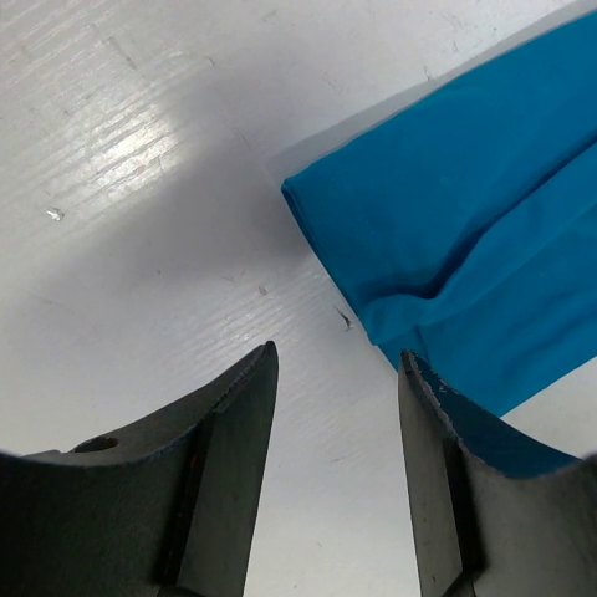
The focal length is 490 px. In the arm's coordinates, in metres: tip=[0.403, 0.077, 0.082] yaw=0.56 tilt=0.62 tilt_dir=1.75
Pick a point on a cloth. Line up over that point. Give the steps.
Cloth: at (564, 195)
Where the gripper would land: (303, 293)
Offset right in the image ≈ 0.114 m
Offset up in the image ≈ 0.042 m
Image right, in the arm's axes = (cos(yaw), sin(yaw)) = (cos(0.56), sin(0.56)) = (0.847, 0.531)
Image up, in the arm's axes = (-sin(yaw), cos(yaw)) = (-0.531, 0.847)
Move = offset right × image right + offset up × image up = 0.114 × (0.847, 0.531) + 0.042 × (-0.531, 0.847) = (0.074, 0.096) m
Goal = tip + move = (0.403, 0.077) + (0.074, 0.096) = (0.477, 0.173) m
Length of the move = √(0.074² + 0.096²) = 0.121 m
Lined up before moving (within 0.02 m)? 0.121 ≥ 0.02, so no
